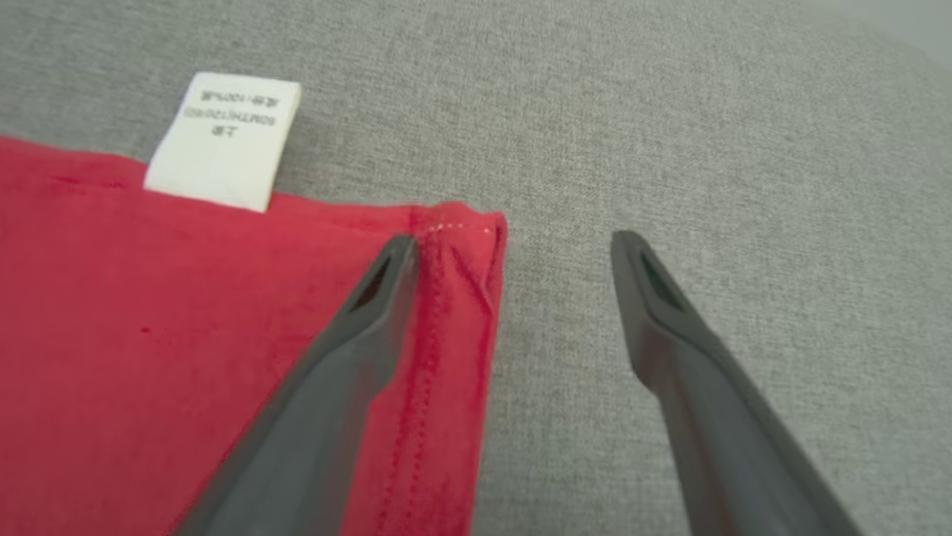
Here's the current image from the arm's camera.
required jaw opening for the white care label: 2.6 cm.
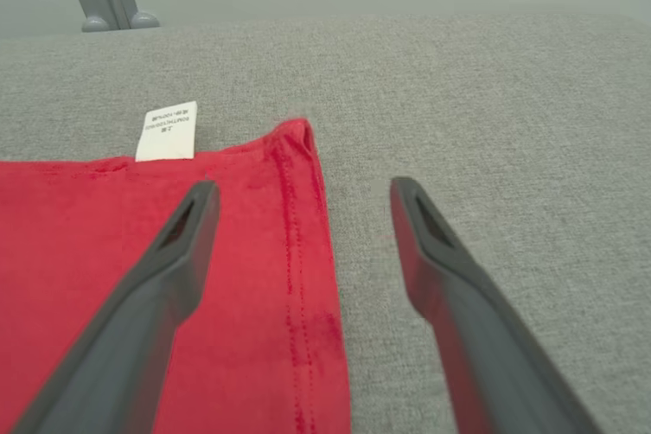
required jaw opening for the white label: 2.6 cm.
